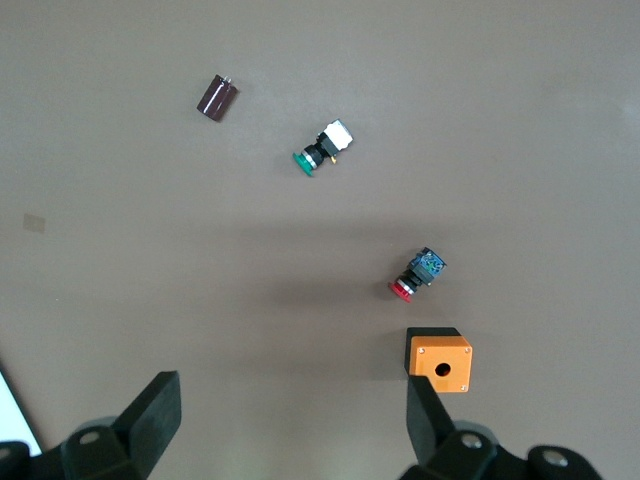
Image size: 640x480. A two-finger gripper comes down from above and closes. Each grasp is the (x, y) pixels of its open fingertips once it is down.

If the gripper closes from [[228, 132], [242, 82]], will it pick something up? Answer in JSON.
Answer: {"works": false, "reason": "slips"}

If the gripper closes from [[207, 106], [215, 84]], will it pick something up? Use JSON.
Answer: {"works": false, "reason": "too_narrow"}

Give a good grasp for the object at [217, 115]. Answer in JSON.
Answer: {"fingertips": [[202, 88], [235, 110]]}

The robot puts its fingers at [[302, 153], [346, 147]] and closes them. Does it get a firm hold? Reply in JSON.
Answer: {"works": false, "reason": "too_narrow"}

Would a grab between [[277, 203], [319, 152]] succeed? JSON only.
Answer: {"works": false, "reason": "finger_hits_object"}

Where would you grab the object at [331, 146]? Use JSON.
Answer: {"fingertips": [[310, 132], [338, 168]]}

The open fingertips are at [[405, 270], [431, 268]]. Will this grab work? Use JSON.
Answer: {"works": false, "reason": "too_narrow"}

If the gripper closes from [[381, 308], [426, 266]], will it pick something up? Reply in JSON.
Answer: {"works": false, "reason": "finger_hits_object"}

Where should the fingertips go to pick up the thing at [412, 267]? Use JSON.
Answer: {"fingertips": [[401, 254], [434, 284]]}

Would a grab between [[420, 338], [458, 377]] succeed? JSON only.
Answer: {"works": false, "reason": "too_narrow"}

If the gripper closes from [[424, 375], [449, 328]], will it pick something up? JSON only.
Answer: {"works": true}

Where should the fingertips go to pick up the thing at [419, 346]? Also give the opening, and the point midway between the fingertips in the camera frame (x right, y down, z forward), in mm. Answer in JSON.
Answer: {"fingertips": [[435, 385], [443, 330]], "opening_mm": 89, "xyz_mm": [172, 172, 567]}

